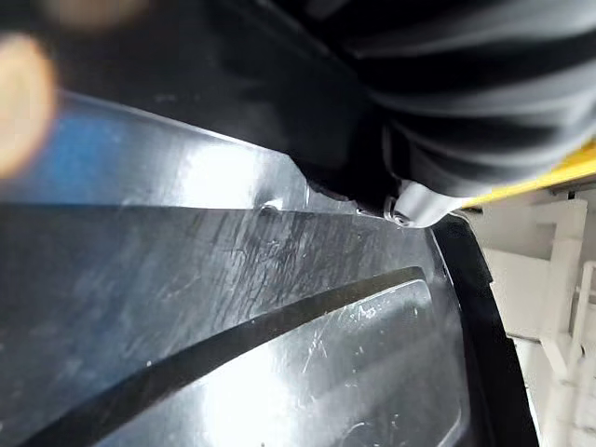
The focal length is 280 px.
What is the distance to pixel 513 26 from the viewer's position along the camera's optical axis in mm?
50

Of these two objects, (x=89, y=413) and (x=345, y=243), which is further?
(x=345, y=243)

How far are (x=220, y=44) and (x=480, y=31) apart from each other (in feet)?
0.176

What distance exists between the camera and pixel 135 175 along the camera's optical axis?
70 mm

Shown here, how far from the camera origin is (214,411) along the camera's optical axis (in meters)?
0.102

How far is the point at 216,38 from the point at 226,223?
4.7cm

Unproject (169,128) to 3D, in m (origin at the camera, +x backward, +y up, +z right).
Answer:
(-0.072, 0.026, -0.035)

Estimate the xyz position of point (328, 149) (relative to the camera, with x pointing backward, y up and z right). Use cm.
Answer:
(-9.1, 2.6, 0.7)

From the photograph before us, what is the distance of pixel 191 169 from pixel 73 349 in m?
0.051

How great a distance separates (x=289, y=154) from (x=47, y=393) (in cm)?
8.3

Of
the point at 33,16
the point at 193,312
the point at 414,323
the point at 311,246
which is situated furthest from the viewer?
the point at 414,323

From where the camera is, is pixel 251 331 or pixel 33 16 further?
pixel 251 331

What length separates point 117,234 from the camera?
0.069m

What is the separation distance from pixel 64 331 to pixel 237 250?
0.045m

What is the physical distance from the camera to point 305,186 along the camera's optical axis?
0.099 meters

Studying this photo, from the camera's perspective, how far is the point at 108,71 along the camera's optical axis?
6.1 cm

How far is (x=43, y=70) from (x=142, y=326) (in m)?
0.060

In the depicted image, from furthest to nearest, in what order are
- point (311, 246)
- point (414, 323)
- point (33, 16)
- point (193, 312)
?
1. point (414, 323)
2. point (311, 246)
3. point (193, 312)
4. point (33, 16)

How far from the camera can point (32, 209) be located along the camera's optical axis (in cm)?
6.0

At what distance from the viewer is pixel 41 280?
0.061 metres

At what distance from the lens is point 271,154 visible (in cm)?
8.8

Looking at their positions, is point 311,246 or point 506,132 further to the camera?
point 311,246

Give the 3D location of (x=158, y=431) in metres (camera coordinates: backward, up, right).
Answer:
(-0.070, -0.051, -0.037)
